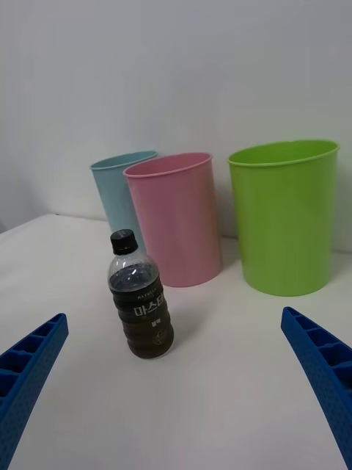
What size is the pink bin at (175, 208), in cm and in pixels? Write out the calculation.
Physical size ~ 26.7 cm
Opposite edges: (166, 156), (183, 287)
Apparent size = sqrt((183 - 166)**2 + (287 - 156)**2) = 132 px
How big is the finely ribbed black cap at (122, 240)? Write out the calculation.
Physical size ~ 3.1 cm
Opposite edges: (120, 229), (126, 253)
Apparent size = sqrt((126 - 120)**2 + (253 - 229)**2) = 25 px
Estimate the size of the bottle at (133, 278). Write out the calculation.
Physical size ~ 18.4 cm
Opposite edges: (120, 229), (154, 357)
Apparent size = sqrt((154 - 120)**2 + (357 - 229)**2) = 132 px
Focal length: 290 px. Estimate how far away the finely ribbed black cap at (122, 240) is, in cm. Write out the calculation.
Distance from the camera = focal length * physical size / apparent size = 290 * 3.1 / 25 = 36.0 cm
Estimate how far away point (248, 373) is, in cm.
35.7
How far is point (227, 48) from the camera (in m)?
0.517
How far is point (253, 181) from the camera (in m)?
0.406
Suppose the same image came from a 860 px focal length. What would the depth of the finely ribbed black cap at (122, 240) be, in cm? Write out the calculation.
Distance from the camera = focal length * physical size / apparent size = 860 * 3.1 / 25 = 106.6 cm
